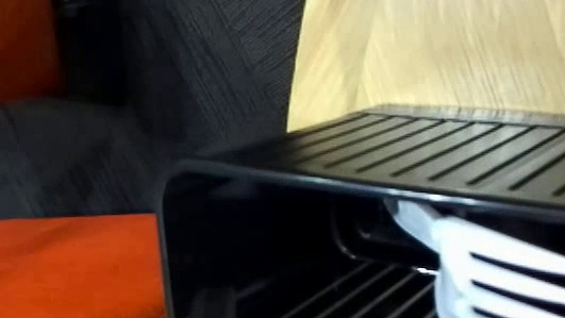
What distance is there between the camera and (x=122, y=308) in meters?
0.596

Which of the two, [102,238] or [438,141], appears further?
[102,238]

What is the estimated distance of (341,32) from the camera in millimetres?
298

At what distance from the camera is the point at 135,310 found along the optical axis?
59.6 cm

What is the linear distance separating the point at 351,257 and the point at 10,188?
4.359ft

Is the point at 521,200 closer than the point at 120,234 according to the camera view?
Yes

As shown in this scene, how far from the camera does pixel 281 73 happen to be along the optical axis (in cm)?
102.1

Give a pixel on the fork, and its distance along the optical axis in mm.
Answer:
(459,270), 159 mm

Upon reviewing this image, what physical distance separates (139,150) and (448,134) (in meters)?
1.035

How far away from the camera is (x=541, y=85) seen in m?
0.256

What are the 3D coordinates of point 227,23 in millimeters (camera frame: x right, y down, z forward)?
(-73, -177, 1055)

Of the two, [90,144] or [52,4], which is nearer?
[52,4]

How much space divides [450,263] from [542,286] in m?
0.020

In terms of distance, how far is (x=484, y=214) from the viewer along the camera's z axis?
0.165 metres

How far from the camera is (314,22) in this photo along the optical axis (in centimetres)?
30.4

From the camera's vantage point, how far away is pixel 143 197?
1.252 m

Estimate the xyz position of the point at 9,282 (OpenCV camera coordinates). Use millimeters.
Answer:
(-270, 123, 768)

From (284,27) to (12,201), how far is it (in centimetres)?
75.1
